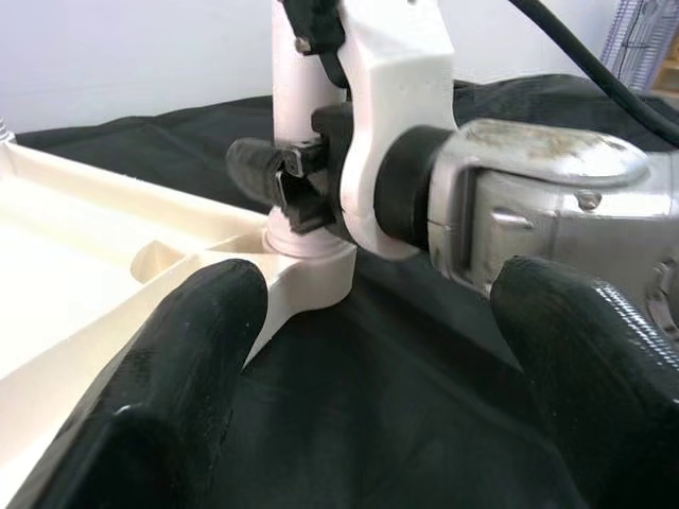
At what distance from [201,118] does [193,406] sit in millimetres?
505

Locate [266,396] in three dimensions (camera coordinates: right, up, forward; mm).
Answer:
(-35, -63, 193)

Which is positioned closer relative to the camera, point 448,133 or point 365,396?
point 448,133

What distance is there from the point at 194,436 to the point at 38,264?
0.229 m

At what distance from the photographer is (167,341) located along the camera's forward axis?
2.55 inches

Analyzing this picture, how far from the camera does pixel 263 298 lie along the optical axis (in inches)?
3.85

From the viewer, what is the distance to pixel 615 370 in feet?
0.203

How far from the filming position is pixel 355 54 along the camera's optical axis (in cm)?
14.0

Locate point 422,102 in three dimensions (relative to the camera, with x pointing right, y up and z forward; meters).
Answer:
(0.027, 0.055, 0.154)

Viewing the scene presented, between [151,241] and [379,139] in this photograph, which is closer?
[379,139]

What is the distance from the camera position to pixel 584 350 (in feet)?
0.222

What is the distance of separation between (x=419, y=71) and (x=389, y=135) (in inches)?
0.96

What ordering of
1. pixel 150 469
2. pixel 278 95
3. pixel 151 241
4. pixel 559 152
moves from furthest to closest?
pixel 151 241 → pixel 278 95 → pixel 559 152 → pixel 150 469

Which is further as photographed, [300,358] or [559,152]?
[300,358]

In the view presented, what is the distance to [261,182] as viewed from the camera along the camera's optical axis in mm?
188

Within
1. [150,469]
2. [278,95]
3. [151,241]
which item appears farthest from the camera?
[151,241]

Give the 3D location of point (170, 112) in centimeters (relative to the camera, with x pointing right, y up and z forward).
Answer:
(-21.3, 17.4, 52.0)

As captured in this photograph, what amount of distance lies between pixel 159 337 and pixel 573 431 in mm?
67

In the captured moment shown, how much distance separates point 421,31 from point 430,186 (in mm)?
56

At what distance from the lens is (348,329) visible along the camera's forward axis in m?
0.234

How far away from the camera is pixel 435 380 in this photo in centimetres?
20.2

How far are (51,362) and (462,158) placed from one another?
0.156m

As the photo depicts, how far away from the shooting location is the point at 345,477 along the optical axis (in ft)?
0.531
